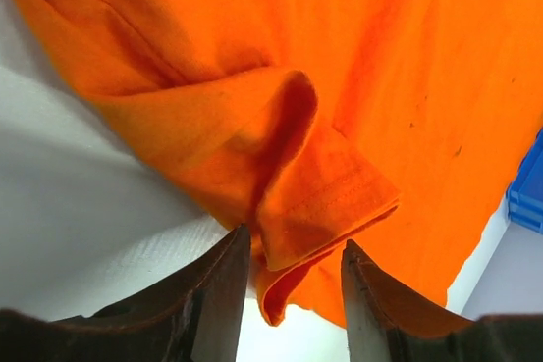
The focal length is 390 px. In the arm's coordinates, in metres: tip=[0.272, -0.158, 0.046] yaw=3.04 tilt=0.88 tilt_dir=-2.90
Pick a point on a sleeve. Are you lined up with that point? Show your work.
Sleeve: pixel (307, 186)
Where the gripper would land, going straight down: (291, 247)
Gap right in the picture ≈ 0.017 m
Gap up in the picture ≈ 0.017 m
Picture right, in the arm's axes = (cos(yaw), sin(yaw)) = (cos(3.04), sin(3.04)) = (-0.995, 0.101)
Picture up, in the arm's axes = (-sin(yaw), cos(yaw)) = (-0.101, -0.995)
Move = gap right × picture right + gap up × picture up = 0.017 × (-0.995, 0.101) + 0.017 × (-0.101, -0.995) = (-0.019, -0.015) m
Goal = tip + move = (0.272, -0.158) + (-0.019, -0.015) = (0.253, -0.173) m
Length of the move = √((-0.019)² + (-0.015)²) = 0.024 m
Lined up (within 0.02 m)? 0.024 ≥ 0.02, so no
